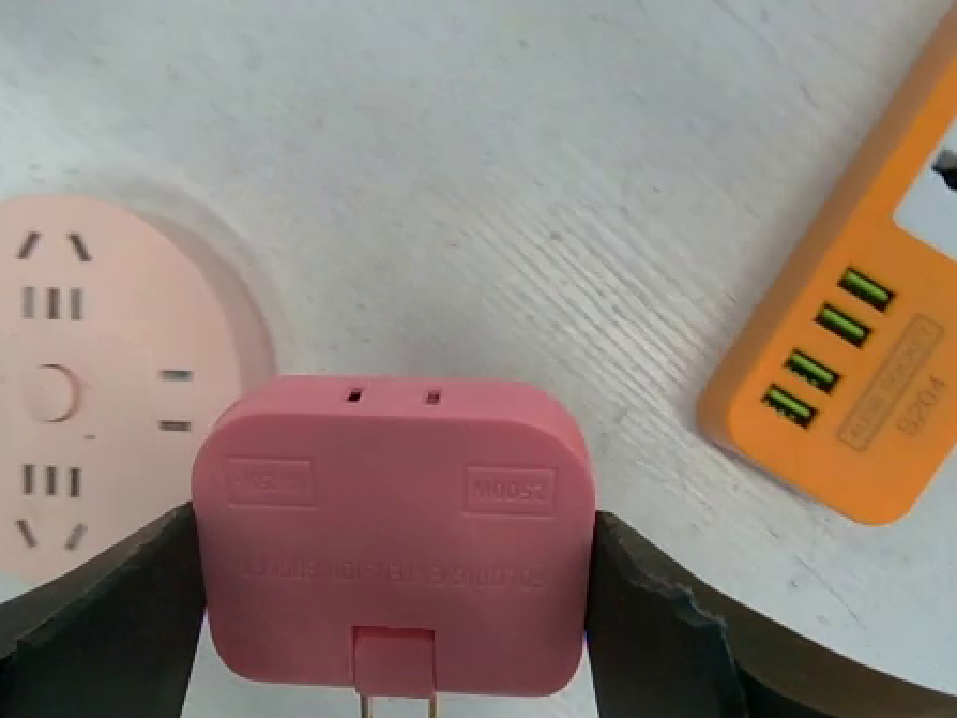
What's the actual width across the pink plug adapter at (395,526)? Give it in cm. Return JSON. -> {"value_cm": 6.3}
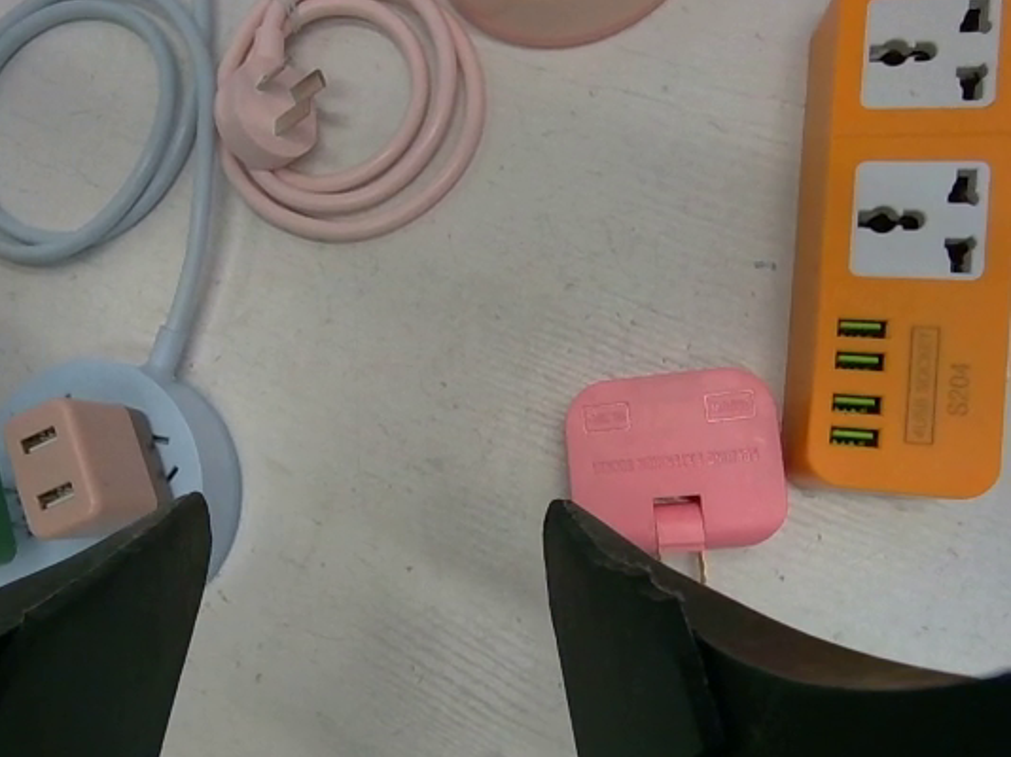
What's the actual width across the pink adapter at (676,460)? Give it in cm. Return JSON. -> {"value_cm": 6.4}
